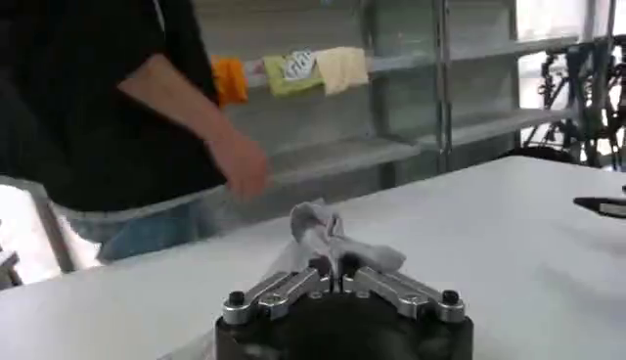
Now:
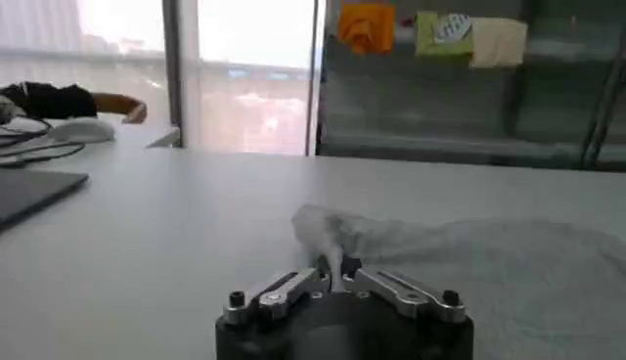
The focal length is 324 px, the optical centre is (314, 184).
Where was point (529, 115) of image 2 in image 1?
[395, 117]
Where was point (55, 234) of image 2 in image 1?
out of view
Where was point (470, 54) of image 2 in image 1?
[322, 83]
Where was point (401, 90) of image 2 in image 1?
[278, 124]
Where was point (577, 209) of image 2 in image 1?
[410, 235]
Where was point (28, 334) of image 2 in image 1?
out of view
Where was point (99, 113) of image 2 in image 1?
out of view
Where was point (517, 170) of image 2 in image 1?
[371, 197]
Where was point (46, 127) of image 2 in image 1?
out of view
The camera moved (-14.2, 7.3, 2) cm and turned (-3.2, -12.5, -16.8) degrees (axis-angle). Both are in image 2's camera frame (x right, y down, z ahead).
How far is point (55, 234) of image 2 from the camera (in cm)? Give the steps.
Match in image 1: out of view, so can't triangulate
Depth by eye ≈ 29.5 cm
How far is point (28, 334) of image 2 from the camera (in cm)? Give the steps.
Match in image 1: out of view, so can't triangulate
Depth by eye ≈ 19.2 cm
